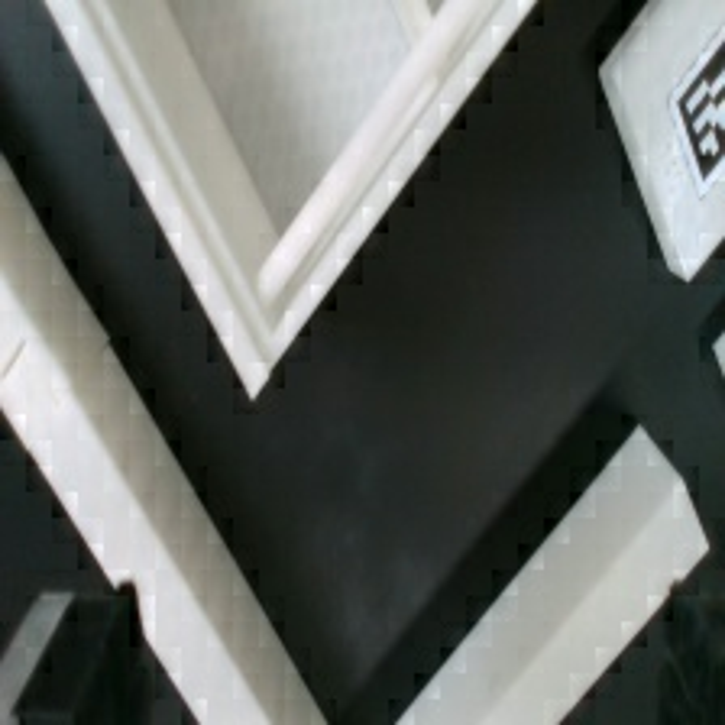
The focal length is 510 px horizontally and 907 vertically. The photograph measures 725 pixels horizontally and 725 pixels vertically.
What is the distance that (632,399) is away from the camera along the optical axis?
0.209 meters

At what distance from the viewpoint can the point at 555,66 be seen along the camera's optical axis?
18.7cm

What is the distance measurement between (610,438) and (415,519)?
0.082m

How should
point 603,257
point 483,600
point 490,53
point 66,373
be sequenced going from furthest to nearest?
point 483,600, point 603,257, point 66,373, point 490,53

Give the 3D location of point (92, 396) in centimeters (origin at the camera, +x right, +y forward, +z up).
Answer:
(-9.6, 17.9, -0.8)

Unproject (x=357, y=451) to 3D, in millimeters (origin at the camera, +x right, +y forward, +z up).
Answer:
(-4, 209, -22)

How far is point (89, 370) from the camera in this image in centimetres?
18.3

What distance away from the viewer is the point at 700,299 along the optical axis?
203 mm

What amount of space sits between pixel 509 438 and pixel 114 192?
162mm

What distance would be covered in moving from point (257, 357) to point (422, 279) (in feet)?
0.263

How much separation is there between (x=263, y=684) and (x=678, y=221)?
183mm

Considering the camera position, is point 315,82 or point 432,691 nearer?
point 315,82

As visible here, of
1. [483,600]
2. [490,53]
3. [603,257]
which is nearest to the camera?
[490,53]

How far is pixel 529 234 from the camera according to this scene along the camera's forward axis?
19.6 cm

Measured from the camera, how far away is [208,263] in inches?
5.30

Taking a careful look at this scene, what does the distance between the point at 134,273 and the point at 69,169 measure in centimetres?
3.0

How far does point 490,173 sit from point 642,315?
71mm

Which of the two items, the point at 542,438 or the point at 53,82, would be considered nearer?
the point at 53,82

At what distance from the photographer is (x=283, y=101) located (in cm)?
18.4

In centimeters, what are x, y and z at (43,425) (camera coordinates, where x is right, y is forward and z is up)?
(-10.9, 17.3, -1.3)

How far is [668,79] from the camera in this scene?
0.177 metres

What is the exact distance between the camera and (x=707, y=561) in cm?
22.4

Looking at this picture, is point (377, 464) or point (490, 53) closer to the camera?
point (490, 53)
